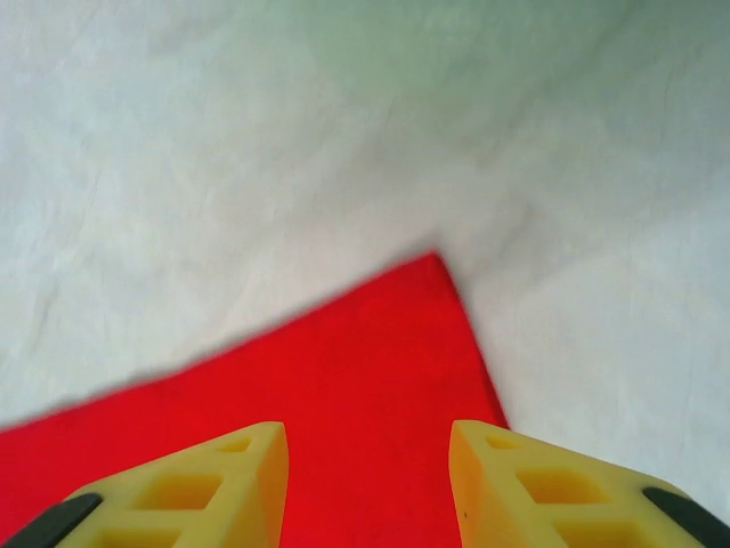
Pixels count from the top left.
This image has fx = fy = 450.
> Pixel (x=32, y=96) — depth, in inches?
8.2 inches or so.
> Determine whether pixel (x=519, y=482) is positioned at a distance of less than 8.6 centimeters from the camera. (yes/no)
Yes
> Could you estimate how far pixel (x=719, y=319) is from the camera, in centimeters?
The camera is 13.3 centimeters from pixel (x=719, y=319).
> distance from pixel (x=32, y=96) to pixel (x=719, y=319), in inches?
I'd say 11.3 inches.
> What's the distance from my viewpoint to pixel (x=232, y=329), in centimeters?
18.3 centimeters.
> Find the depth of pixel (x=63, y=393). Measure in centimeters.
The depth is 21.4 centimeters.
